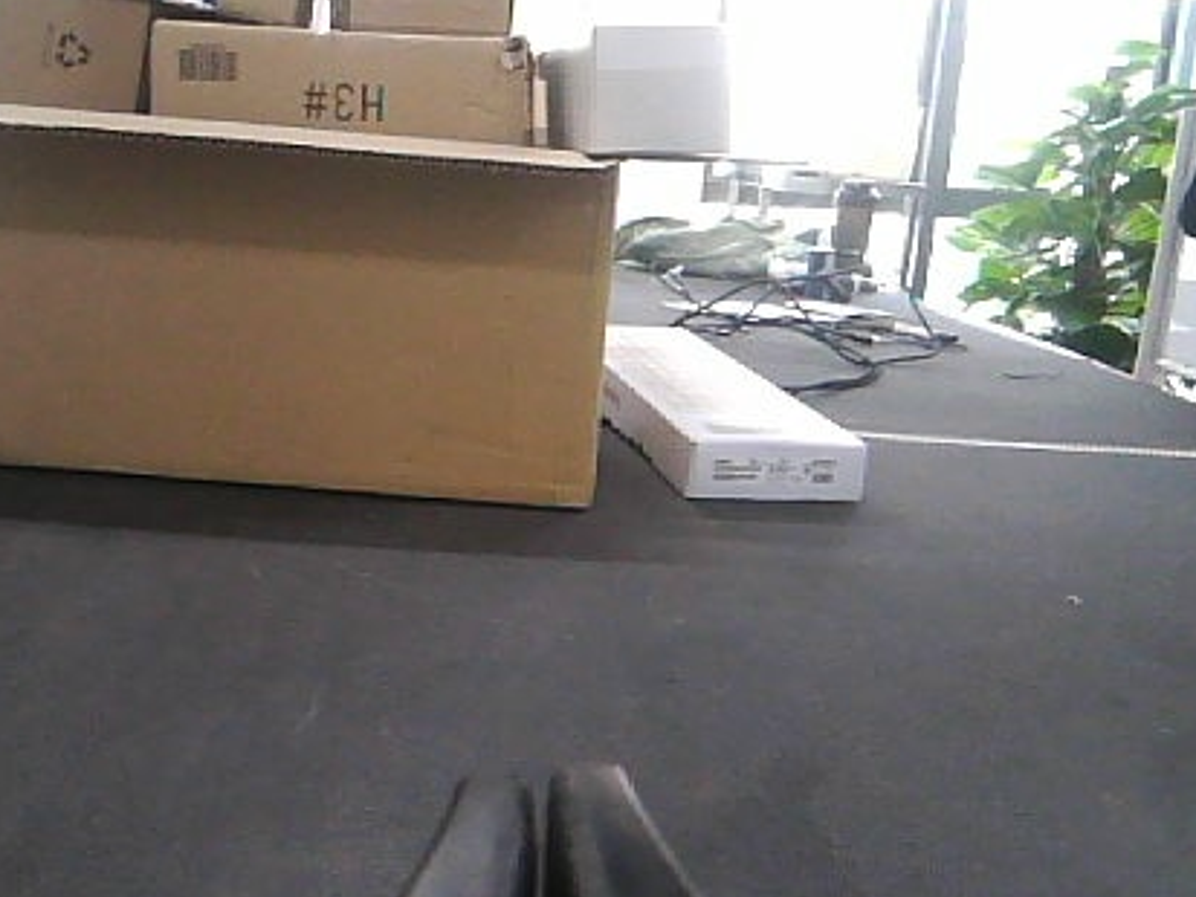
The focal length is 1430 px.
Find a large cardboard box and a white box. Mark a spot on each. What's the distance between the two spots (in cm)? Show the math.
Large cardboard box: at (215, 299), depth ≈ 94.6 cm
White box: at (641, 94), depth ≈ 86.2 cm
Gap across the image ≈ 29.7 cm
Depth gap = 94.6 − 86.2 = 8.4 cm
Straight-line distance = √(gap across the image² + depth gap²) = √(29.7² + 8.4²) = 30.9 cm
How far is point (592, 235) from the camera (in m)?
0.932
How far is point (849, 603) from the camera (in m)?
0.842
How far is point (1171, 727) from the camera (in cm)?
68.8
